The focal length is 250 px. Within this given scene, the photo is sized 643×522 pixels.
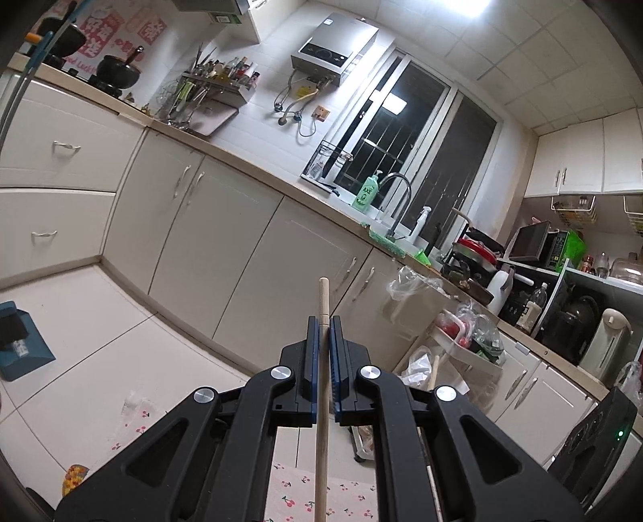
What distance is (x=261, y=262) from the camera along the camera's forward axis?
0.907m

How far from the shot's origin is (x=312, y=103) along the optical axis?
4.289 feet

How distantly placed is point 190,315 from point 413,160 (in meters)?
1.587

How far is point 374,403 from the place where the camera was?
6.9cm

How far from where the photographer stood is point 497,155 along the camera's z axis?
1.410m

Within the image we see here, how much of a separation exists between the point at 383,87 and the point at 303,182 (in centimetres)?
95.8

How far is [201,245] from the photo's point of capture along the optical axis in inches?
35.34

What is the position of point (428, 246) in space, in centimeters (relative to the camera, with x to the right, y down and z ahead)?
(62.2, -8.6, 132.9)

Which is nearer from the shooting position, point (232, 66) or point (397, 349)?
point (397, 349)

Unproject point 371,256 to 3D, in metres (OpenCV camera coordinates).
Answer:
(0.190, -0.020, 0.892)

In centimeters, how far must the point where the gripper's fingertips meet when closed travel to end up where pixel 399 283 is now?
77.0

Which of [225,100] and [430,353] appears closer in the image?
[430,353]

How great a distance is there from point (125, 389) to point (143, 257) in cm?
59.8

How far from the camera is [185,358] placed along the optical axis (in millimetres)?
849

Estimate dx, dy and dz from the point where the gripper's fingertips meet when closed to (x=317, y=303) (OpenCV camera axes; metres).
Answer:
(-0.009, 0.122, 0.795)

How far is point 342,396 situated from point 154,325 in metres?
1.123

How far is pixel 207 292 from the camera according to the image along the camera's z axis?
36.67 inches

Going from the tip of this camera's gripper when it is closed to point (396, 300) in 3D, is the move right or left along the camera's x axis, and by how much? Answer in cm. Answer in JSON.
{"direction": "right", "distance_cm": 27.0}

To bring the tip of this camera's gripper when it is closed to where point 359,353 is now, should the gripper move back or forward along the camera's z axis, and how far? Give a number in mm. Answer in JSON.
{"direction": "back", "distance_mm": 35}

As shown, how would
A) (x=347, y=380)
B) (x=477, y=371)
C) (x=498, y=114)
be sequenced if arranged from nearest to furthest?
(x=347, y=380) → (x=477, y=371) → (x=498, y=114)

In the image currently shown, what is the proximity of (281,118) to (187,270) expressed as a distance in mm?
1040

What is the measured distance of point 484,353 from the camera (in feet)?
2.284

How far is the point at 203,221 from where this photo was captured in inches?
34.69

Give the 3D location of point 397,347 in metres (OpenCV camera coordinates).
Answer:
(0.318, 0.352, 0.936)

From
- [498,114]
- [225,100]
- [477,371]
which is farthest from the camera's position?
[498,114]

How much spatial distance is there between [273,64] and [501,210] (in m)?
1.855

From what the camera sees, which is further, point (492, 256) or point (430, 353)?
point (492, 256)
